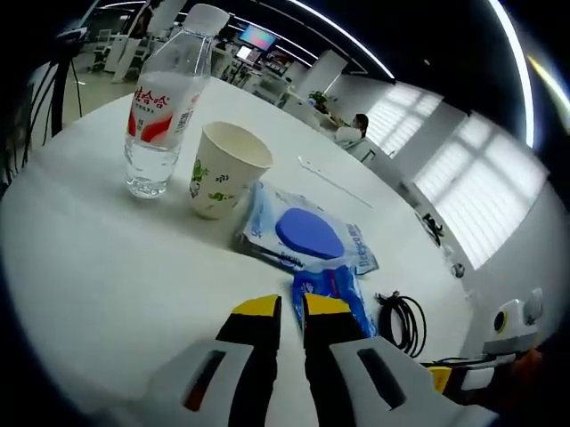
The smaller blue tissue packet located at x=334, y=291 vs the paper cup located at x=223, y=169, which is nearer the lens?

Should be the paper cup.

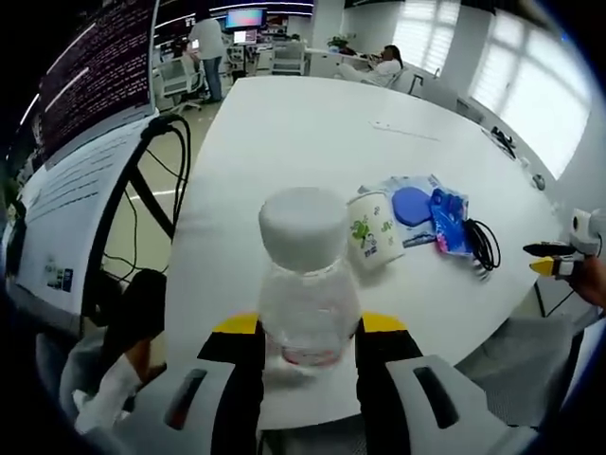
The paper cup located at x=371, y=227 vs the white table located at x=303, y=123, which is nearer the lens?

Should be the paper cup.

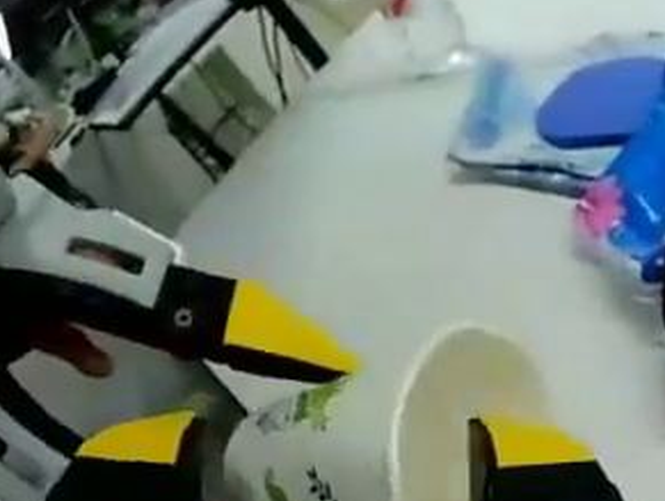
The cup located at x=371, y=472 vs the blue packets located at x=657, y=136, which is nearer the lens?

Should be the cup.

